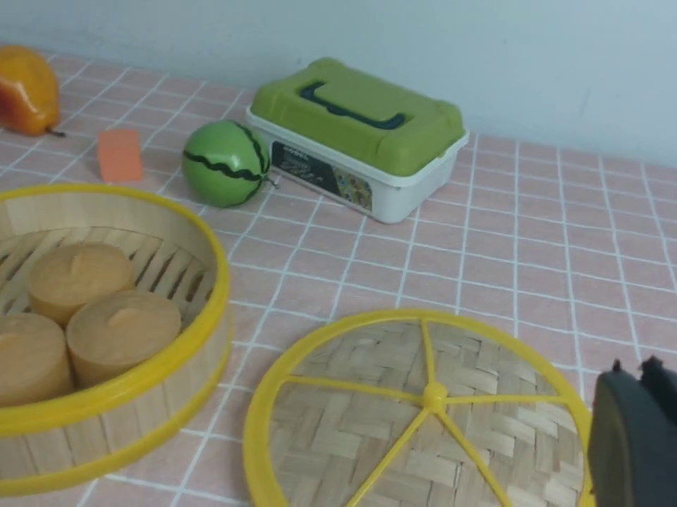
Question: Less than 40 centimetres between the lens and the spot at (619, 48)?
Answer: no

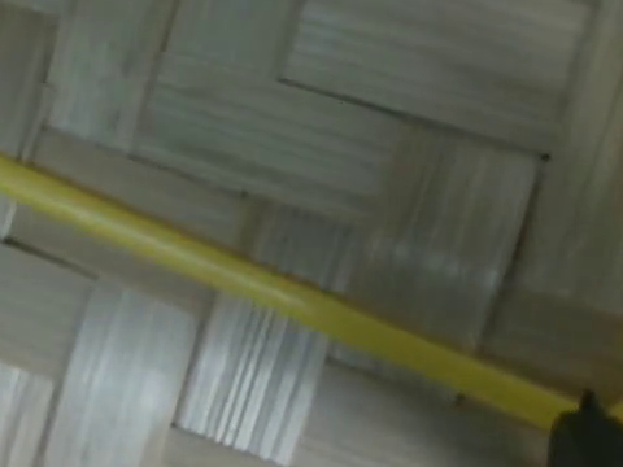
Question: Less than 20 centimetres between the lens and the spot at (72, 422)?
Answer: yes

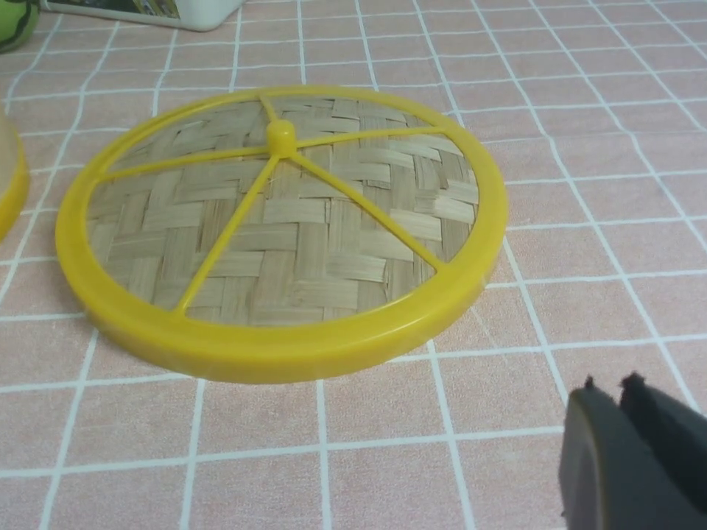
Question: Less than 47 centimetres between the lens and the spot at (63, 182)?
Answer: yes

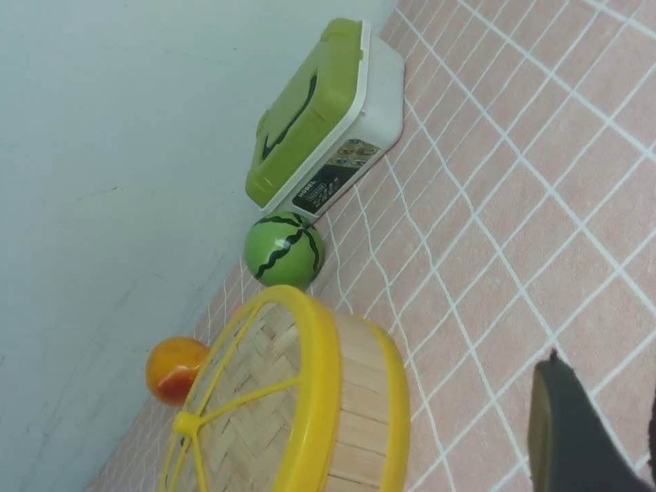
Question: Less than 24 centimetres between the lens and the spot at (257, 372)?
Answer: no

